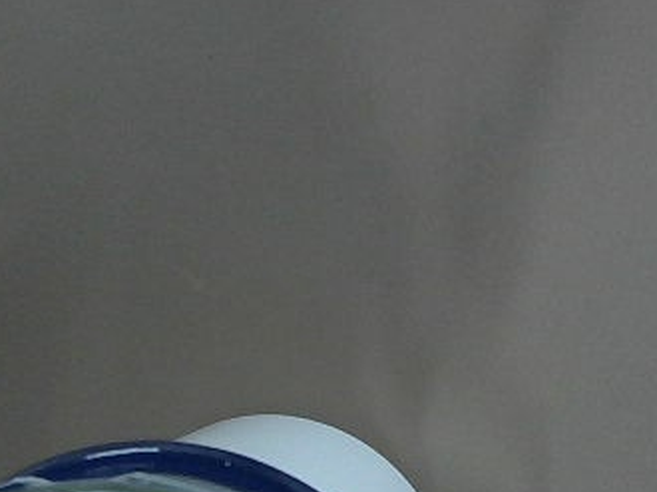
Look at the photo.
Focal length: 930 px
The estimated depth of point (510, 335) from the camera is 24.9 cm.
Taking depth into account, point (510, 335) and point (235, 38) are 11.3 cm apart.
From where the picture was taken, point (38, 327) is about 27.0 cm away.
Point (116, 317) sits 26.7 cm from the camera.
